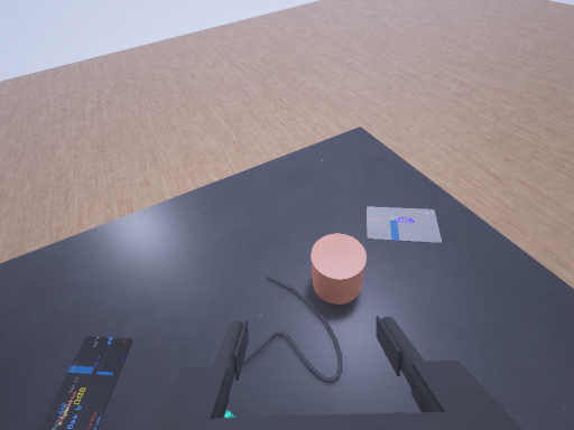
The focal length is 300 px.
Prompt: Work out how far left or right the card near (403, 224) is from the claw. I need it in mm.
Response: right by 131 millimetres

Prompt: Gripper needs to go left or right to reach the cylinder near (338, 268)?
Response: right

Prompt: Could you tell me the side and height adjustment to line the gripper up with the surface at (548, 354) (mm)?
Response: right by 219 millimetres, down by 73 millimetres

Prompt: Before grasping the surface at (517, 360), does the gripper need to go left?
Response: no

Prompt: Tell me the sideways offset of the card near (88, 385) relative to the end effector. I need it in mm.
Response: left by 204 millimetres

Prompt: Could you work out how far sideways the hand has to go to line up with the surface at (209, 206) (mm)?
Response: left by 129 millimetres

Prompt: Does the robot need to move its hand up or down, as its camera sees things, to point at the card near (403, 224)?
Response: up

